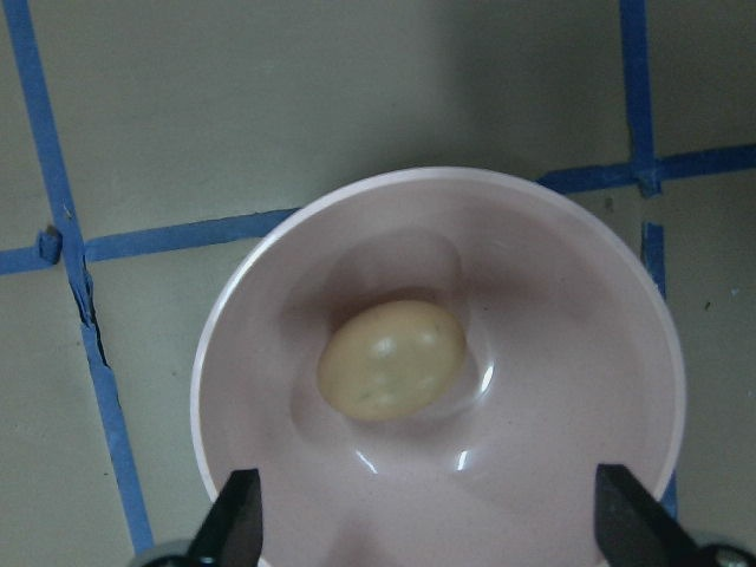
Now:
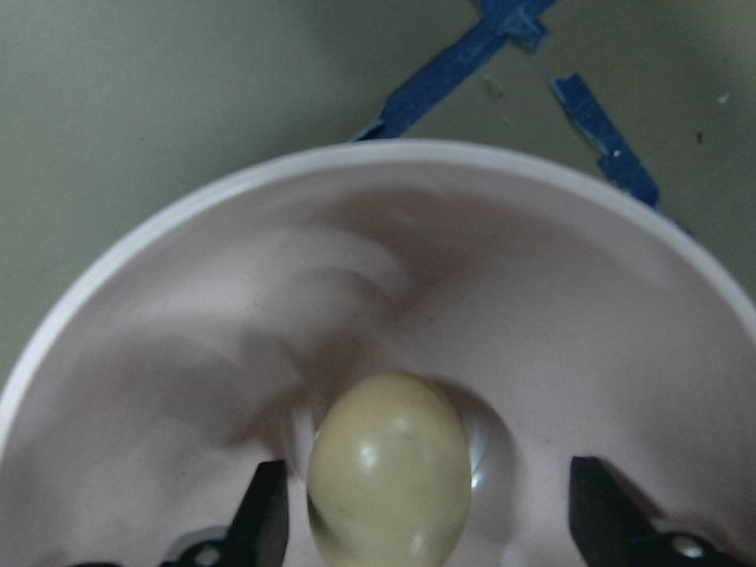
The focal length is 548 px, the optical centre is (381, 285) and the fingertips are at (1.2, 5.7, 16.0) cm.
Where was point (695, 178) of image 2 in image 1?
[691, 328]
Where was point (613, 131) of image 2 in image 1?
[662, 272]
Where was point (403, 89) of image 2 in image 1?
[560, 173]
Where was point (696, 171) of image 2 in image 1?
[694, 325]
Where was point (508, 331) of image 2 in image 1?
[528, 341]
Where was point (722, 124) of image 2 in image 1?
[725, 306]
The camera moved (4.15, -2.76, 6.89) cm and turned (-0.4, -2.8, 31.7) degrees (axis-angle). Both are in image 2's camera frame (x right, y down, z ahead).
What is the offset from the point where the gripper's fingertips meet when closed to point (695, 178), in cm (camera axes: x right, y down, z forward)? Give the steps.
Match in image 1: (691, 328)
Lens distortion: small
With the camera's turn undone = (691, 328) rotated by (0.4, 2.8, -31.7) degrees = (701, 144)
Disparity in y = 144 - 178 = -34 px
Pixels from centre = 144 - 285 = -141 px
Depth = (focal length · move down - pixels from centre · move ahead) / disparity = (548 · (-2.76) - (-141) · 6.89) / (-34) = (-1512.48 - (-971.49)) / (-34) = -540.99 / (-34) = 15.9 cm
Right of the camera = (x - centre x) · depth / focal length = (695 - 381) · 15.9 / 548 = 9.1 cm
Down from the camera = (y - centre y) · depth / focal length = (178 - 285) · 15.9 / 548 = -3.1 cm
Offset = (right, down, depth) - fingertips = (9.1, -3.1, 15.9) - (1.2, 5.7, 16.0) = (7.9, -8.8, -0.1) cm
Between the fingers? no
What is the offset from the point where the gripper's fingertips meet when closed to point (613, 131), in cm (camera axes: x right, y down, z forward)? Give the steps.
Match in image 1: (662, 272)
Lens distortion: small
With the camera's turn undone = (662, 272) rotated by (0.4, 2.8, -31.7) degrees = (644, 111)
Disparity in x = 644 - 613 = 31 px
Pixels from centre = 644 - 381 = 263 px
Depth = (focal length · move right - pixels from centre · move ahead) / disparity = (548 · 4.15 - 263 · 6.89) / 31 = (2274.2 - 1812.07) / 31 = 462.13 / 31 = 14.9 cm
Right of the camera = (x - centre x) · depth / focal length = (613 - 381) · 14.9 / 548 = 6.3 cm
Down from the camera = (y - centre y) · depth / focal length = (131 - 285) · 14.9 / 548 = -4.2 cm
Offset = (right, down, depth) - fingertips = (6.3, -4.2, 14.9) - (1.2, 5.7, 16.0) = (5.1, -9.9, -1.1) cm
Between the fingers? no
